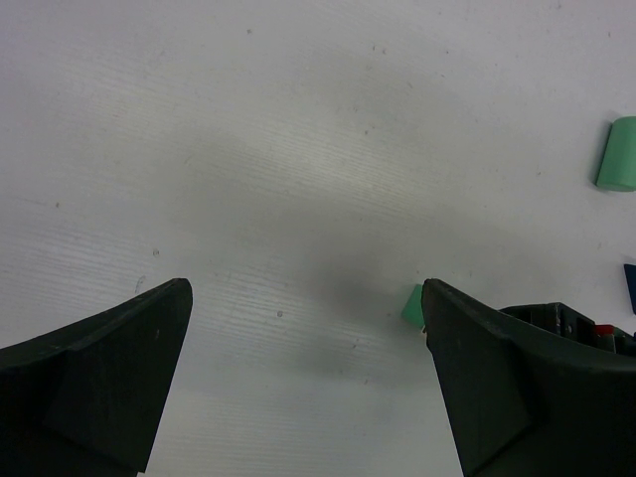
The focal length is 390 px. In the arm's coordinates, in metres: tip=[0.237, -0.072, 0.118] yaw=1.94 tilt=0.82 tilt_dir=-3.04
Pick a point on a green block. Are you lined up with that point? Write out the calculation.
Green block: pixel (617, 176)
Spot straight below the gripper: (261, 267)
Error right in the picture ≈ 0.301 m
Error up in the picture ≈ 0.071 m
Picture right, in the arm's axes = (cos(yaw), sin(yaw)) = (cos(1.94), sin(1.94)) = (-0.361, 0.933)
Picture up, in the arm's axes = (-sin(yaw), cos(yaw)) = (-0.933, -0.361)
Move = error right × picture right + error up × picture up = 0.301 × (-0.361, 0.933) + 0.071 × (-0.933, -0.361) = (-0.175, 0.255) m
Goal = tip + move = (0.237, -0.072) + (-0.175, 0.255) = (0.062, 0.183) m
Distance to move = √((-0.175)² + 0.255²) = 0.309 m
Lined up (within 0.02 m)? 0.309 ≥ 0.02, so no
